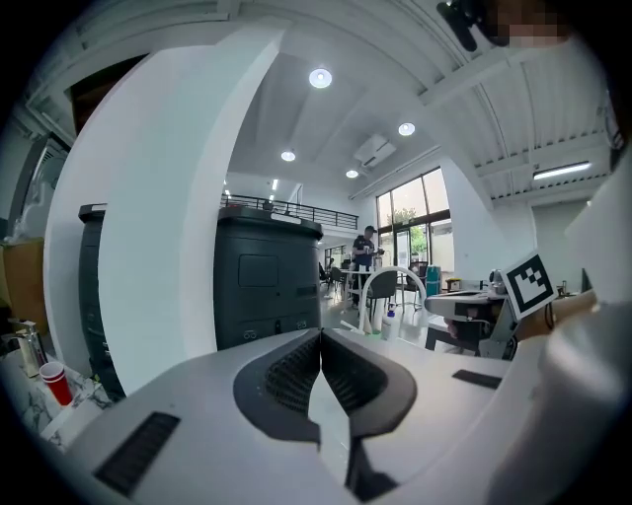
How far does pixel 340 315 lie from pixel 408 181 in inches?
217.48

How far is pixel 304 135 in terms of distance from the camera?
435.2 cm

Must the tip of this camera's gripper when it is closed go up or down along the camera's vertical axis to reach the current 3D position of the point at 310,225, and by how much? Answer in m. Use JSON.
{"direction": "up", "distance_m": 0.181}

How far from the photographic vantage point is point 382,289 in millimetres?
1891

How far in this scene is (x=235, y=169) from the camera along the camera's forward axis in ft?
16.94

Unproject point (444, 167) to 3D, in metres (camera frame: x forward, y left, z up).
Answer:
(3.453, -4.041, 2.771)

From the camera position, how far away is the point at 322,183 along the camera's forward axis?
6.20m

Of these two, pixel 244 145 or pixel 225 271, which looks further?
pixel 244 145

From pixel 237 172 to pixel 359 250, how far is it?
19.340 feet

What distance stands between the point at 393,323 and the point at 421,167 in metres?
5.94

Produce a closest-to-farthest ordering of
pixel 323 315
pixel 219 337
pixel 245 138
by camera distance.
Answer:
pixel 219 337 < pixel 323 315 < pixel 245 138

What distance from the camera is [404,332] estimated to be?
5.852 ft

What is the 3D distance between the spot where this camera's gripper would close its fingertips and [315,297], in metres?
0.63

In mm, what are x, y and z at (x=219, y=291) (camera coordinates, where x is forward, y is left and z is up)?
(476, 353, -135)

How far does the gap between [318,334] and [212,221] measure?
1.486ft

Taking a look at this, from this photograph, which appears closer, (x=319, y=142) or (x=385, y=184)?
(x=319, y=142)

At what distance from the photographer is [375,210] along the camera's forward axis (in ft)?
20.41

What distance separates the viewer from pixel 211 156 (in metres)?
0.28

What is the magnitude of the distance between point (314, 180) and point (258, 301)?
6479 mm

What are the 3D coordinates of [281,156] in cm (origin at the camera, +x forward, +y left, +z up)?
(505.0, 135.6, 378.3)

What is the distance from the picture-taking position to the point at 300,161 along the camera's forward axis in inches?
215.39

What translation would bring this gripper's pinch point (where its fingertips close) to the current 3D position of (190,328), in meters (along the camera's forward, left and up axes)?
(0.121, 0.268, -0.100)

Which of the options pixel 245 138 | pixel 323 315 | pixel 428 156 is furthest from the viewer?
pixel 245 138

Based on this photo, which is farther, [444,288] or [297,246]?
[444,288]

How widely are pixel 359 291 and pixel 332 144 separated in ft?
17.01

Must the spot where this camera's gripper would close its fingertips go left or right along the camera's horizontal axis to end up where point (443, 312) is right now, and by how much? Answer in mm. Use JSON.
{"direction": "right", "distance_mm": 190}

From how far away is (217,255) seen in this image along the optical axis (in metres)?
0.49
